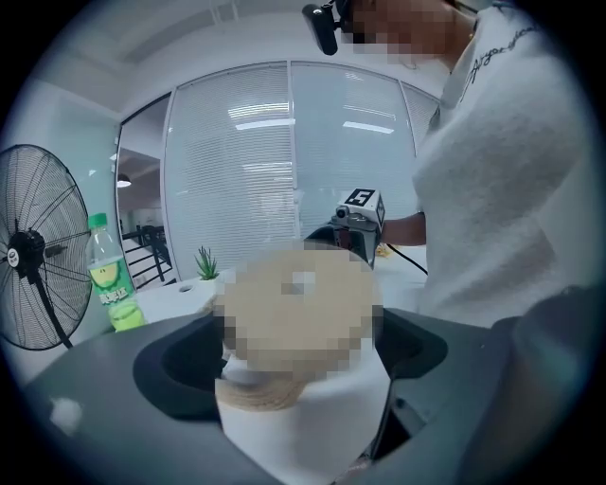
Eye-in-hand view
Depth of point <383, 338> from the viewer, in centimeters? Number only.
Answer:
7.7
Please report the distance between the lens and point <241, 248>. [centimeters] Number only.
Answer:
105.3
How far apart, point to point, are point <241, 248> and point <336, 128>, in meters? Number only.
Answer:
1.190
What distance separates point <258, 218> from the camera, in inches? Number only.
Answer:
40.1
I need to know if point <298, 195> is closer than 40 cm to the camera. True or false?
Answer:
False
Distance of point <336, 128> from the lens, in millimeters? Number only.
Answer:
916
